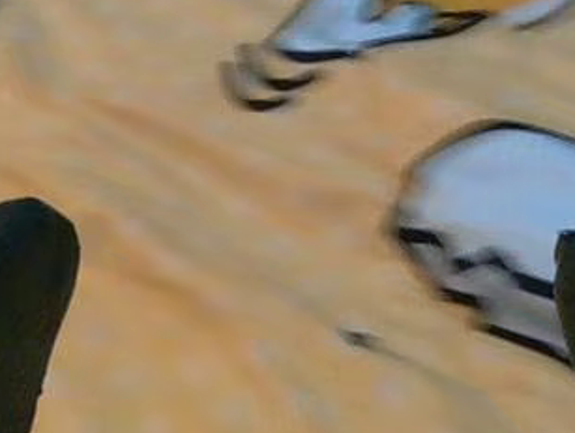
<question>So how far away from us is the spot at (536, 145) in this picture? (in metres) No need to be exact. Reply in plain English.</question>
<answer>I'd estimate 0.30 metres.</answer>
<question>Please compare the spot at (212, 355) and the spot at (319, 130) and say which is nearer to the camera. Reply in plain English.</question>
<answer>The spot at (212, 355) is the nearer one.</answer>
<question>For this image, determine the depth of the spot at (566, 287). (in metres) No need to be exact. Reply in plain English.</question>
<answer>Close to 0.10 metres.</answer>
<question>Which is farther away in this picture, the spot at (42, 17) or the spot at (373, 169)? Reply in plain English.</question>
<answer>The spot at (42, 17), I'd say.</answer>
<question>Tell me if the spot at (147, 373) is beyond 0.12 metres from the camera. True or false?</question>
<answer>True.</answer>
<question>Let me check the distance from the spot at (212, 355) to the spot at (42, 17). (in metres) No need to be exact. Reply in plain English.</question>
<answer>roughly 0.21 metres</answer>
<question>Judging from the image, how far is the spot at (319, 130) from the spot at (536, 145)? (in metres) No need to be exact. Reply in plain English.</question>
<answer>Around 0.09 metres.</answer>
